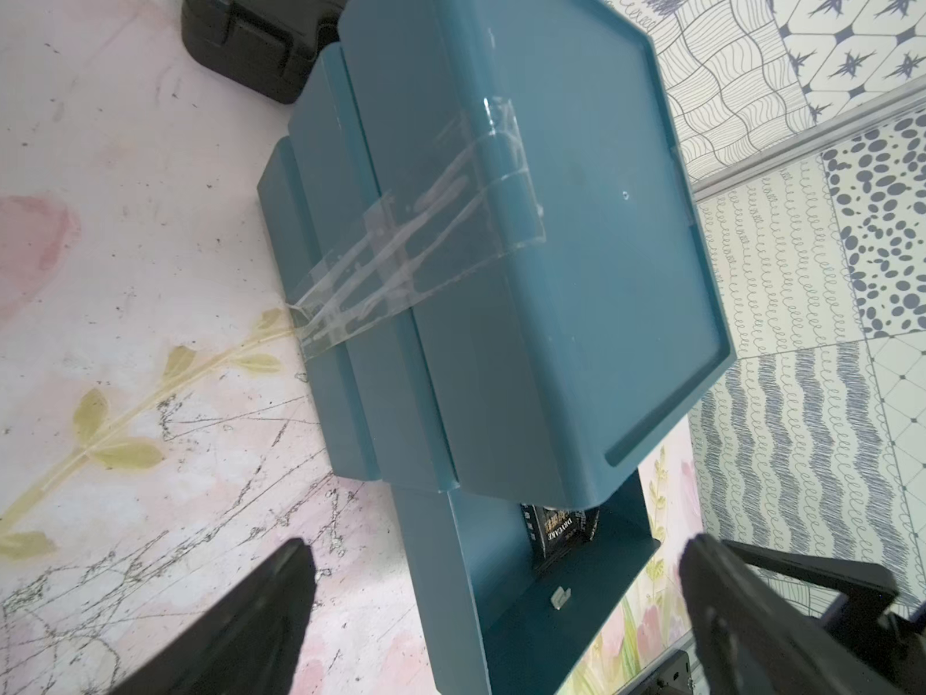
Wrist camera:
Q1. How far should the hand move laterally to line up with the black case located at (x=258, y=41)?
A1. Approximately 15.9 cm to the left.

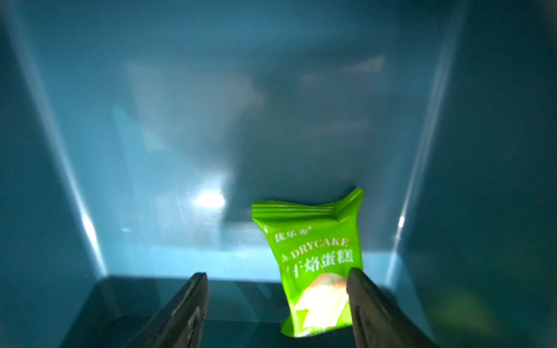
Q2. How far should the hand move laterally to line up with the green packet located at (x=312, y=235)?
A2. Approximately 1.7 cm to the right.

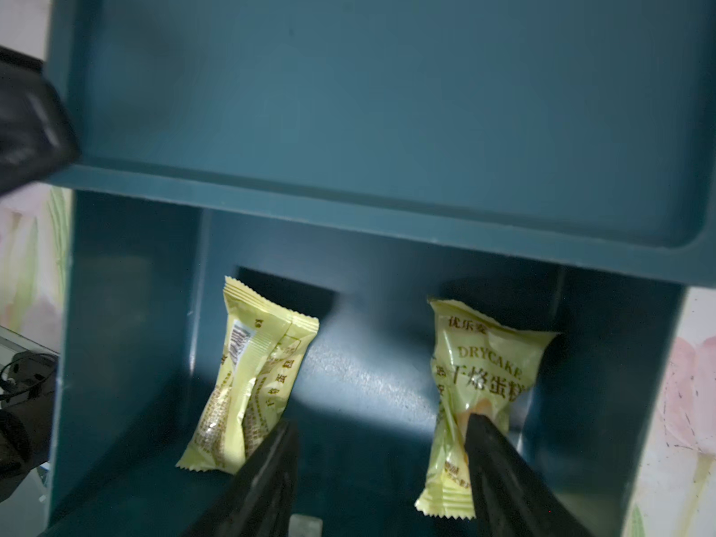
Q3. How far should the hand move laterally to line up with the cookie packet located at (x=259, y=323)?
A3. Approximately 5.5 cm to the left.

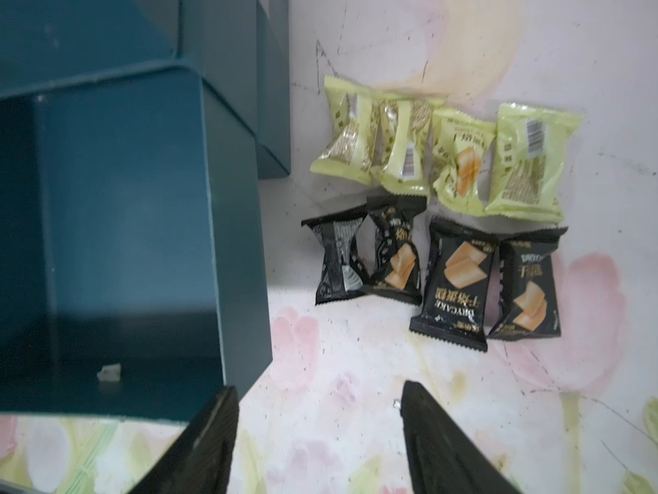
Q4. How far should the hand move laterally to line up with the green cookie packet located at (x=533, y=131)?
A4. Approximately 15.7 cm to the right.

